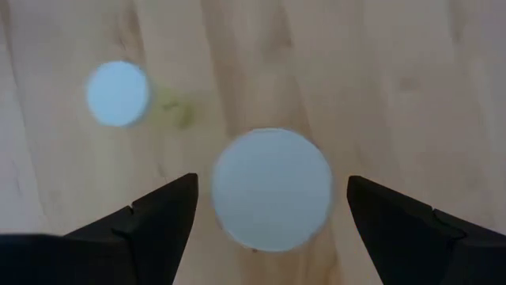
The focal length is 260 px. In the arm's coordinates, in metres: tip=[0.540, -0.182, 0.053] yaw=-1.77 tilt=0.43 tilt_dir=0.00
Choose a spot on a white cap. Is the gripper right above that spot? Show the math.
White cap: at (273, 188)
Going straight down, the gripper lands at: (278, 189)
Gap right in the image ≈ -0.002 m
Gap up in the image ≈ 0.002 m
Image right, in the arm's axes = (cos(yaw), sin(yaw)) = (cos(-1.77), sin(-1.77)) = (-0.198, -0.980)
Image up, in the arm's axes = (-sin(yaw), cos(yaw)) = (0.980, -0.198)
Move = gap right × image right + gap up × image up = -0.002 × (-0.198, -0.980) + 0.002 × (0.980, -0.198) = (0.002, 0.002) m
New position = tip + move = (0.540, -0.182) + (0.002, 0.002) = (0.542, -0.180) m
Distance to move = √(0.002² + 0.002²) = 0.003 m
Lined up (within 0.02 m)? 0.003 < 0.02, so yes
